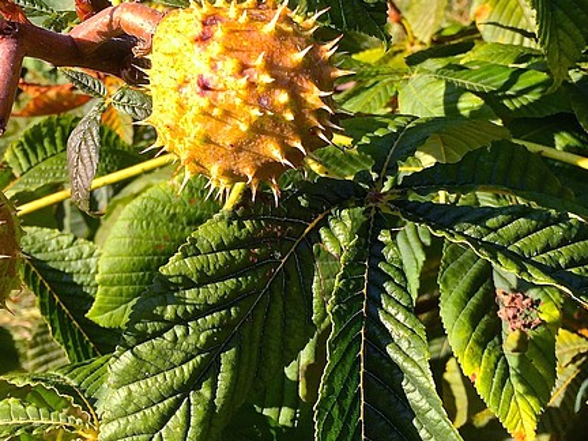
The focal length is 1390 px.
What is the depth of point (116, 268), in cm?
43.7
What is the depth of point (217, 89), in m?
0.33
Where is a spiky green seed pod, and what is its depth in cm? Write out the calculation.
Position in the image: (240, 90)
Opposite edges: (166, 15), (305, 155)
Span in the image = √((305 − 166)² + (155 − 15)²) = 197 px
Physical span ≈ 4.8 cm
Distance = focal length × physical span / span in the image = 1390 × 4.8 / 197 = 33.9 cm
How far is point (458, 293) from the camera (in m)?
0.43
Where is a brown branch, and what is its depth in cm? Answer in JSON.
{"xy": [59, 52], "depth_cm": 35.9}
